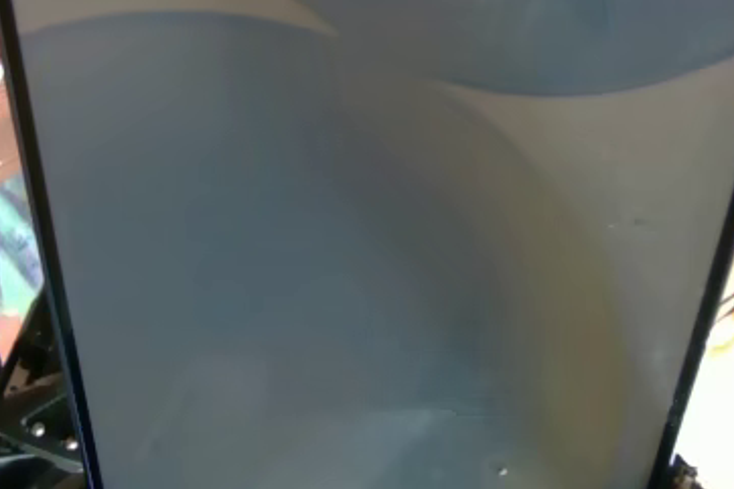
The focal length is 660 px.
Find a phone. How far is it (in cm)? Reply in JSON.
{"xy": [394, 118], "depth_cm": 6.4}
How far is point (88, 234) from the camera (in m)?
0.069
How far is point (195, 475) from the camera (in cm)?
8.2
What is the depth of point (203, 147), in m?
0.065
